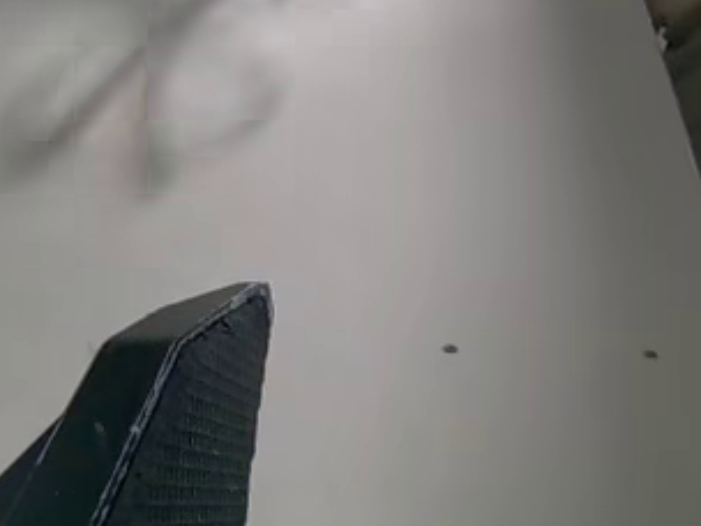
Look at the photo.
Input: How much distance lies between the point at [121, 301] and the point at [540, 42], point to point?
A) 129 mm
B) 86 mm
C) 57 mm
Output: A
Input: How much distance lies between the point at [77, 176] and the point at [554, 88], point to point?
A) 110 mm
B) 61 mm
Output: A
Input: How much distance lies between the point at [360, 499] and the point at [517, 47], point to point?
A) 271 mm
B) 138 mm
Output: B
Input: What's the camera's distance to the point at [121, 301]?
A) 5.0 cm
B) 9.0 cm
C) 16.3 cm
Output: C
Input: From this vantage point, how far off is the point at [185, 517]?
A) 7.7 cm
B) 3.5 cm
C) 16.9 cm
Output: A
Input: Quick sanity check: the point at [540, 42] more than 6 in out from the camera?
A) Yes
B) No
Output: A
